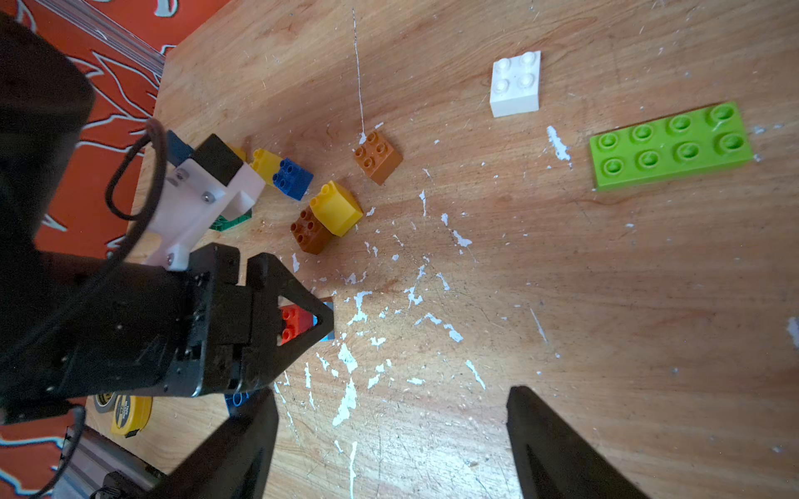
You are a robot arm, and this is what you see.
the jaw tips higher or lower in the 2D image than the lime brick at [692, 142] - lower
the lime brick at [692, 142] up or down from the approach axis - up
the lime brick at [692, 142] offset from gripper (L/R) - 16.0 cm to the right
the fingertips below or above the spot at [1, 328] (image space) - below
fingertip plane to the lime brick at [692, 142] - 9.5 cm
